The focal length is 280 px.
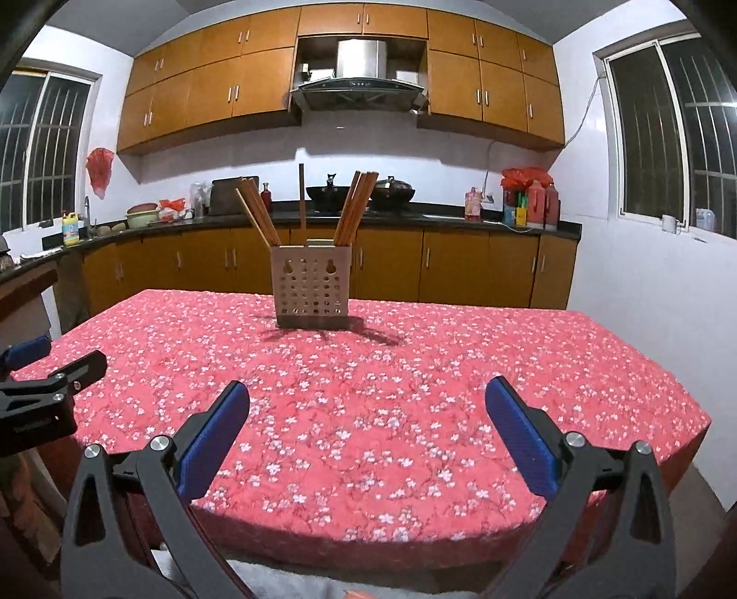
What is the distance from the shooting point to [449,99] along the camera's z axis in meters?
1.457

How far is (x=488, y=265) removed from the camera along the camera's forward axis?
1.607 metres

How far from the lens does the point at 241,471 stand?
7.59 inches

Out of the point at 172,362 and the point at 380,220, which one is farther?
the point at 380,220

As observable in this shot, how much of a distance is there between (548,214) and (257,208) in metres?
2.041

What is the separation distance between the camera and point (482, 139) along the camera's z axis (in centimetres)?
185.8

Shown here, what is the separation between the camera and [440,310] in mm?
584

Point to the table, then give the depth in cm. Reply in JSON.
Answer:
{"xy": [415, 368], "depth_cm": 36.8}

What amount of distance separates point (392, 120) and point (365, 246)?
43.02 inches

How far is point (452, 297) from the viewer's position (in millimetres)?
1671

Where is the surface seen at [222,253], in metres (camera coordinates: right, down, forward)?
(-0.876, -0.276, 1.537)

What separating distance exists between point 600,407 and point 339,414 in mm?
333

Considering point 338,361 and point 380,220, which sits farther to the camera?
point 380,220

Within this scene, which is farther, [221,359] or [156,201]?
[156,201]

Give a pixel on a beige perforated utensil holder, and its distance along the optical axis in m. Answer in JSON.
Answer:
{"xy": [311, 288], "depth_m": 0.454}

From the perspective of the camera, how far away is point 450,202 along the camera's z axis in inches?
79.22

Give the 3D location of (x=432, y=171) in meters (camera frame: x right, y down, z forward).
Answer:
(0.484, -0.957, 1.942)

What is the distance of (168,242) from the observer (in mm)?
1493

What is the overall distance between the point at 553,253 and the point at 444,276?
803 millimetres
